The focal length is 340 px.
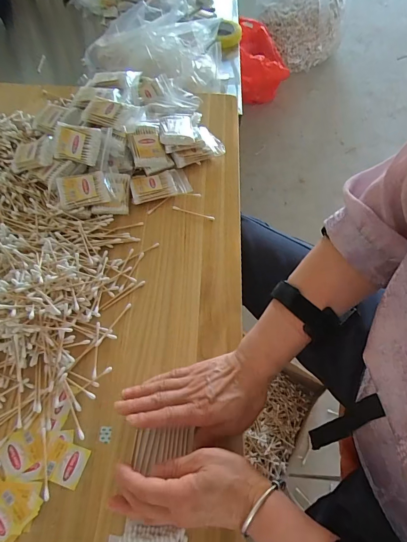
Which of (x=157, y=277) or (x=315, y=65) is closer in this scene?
(x=157, y=277)

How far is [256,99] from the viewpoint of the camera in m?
1.383

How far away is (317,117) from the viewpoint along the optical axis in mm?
1389

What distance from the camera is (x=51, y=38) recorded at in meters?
1.088

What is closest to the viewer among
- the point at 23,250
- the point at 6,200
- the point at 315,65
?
the point at 23,250

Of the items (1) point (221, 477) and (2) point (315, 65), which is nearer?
(1) point (221, 477)

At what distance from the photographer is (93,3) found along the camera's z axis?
3.123 ft

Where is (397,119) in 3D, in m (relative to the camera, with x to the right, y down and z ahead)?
(0.793, -0.621, 1.382)

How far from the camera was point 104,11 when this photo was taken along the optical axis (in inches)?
37.23

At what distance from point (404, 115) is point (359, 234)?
1.412 metres

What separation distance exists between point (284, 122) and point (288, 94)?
169 millimetres

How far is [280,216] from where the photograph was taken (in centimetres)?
116.3

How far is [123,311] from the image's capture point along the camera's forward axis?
0.462 m

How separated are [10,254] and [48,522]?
317 millimetres

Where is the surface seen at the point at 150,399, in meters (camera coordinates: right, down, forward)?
(-0.058, 0.141, 0.371)

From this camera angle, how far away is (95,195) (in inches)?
20.53

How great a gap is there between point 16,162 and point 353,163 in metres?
1.150

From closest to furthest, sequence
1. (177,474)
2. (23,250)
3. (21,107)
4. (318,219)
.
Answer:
(177,474)
(23,250)
(21,107)
(318,219)

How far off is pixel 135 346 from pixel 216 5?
49.36 inches

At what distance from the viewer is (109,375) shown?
1.372 feet

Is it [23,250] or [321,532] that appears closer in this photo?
[321,532]

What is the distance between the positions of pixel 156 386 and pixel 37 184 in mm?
393

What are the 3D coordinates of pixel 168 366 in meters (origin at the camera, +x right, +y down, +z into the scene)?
(-0.045, 0.123, 0.434)
